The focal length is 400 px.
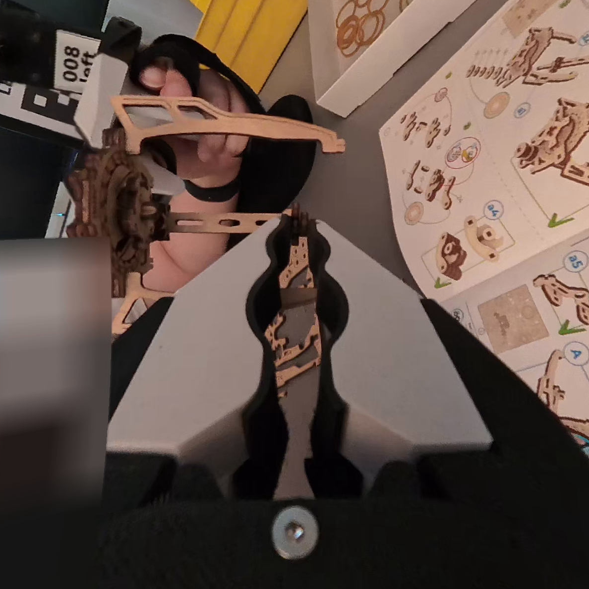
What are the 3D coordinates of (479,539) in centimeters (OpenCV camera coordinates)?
(2.3, 3.0, 5.3)

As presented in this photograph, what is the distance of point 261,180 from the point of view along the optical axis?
1.360 ft

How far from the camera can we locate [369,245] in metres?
0.293

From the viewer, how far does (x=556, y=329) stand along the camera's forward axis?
0.179m

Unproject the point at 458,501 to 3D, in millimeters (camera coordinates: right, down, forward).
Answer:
(24, 29, 60)

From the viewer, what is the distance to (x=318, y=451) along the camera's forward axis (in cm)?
30.4

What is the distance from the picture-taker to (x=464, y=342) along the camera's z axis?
0.274ft

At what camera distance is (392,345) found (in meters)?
0.083

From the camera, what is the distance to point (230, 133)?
0.157m

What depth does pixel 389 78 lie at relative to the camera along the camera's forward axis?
29.4cm

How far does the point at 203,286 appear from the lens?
0.326 feet

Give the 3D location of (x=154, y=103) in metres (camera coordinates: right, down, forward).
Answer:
(-0.060, -0.083, 0.166)
